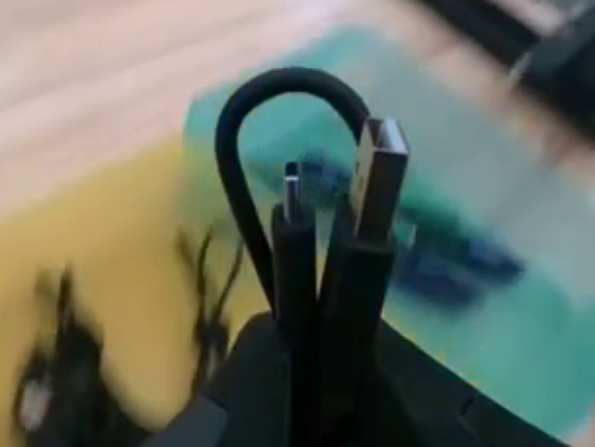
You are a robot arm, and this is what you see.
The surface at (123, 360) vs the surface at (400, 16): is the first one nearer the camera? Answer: yes
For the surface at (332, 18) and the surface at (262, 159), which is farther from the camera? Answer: the surface at (332, 18)
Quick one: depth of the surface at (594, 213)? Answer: 42.9 cm
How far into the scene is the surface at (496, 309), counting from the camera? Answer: 42.3 cm
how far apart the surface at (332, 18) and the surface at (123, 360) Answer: 39.2 cm
